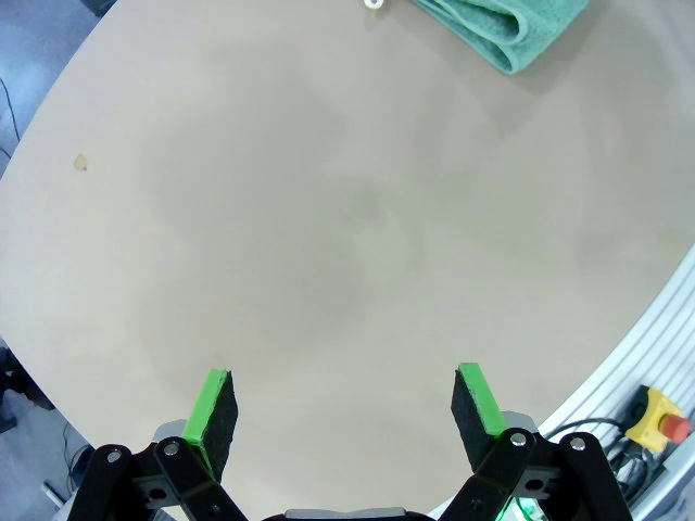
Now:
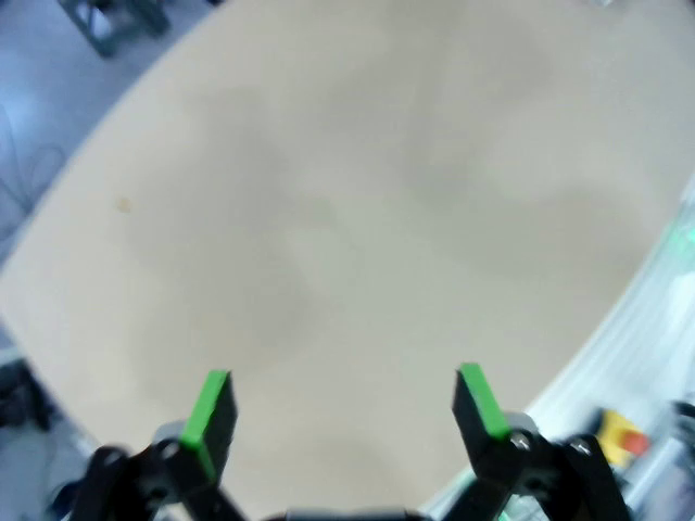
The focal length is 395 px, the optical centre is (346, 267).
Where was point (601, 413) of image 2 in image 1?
[647, 394]
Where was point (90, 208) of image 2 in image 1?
[46, 174]
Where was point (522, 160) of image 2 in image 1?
[572, 87]
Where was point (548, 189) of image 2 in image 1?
[605, 126]
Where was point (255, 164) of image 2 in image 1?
[224, 100]
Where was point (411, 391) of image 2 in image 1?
[429, 383]
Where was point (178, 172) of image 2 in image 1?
[135, 119]
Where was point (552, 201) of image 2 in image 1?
[609, 142]
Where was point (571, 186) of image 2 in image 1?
[632, 124]
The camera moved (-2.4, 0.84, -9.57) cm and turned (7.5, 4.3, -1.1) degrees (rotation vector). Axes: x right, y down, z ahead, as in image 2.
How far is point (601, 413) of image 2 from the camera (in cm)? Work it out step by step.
Same point in image 1: (647, 394)
Lens distortion: too large to triangulate
Depth by eye ≈ 55.1 cm
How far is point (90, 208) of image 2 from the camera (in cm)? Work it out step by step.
Same point in image 1: (46, 174)
Lens distortion: too large to triangulate
Depth by eye ≈ 39.0 cm
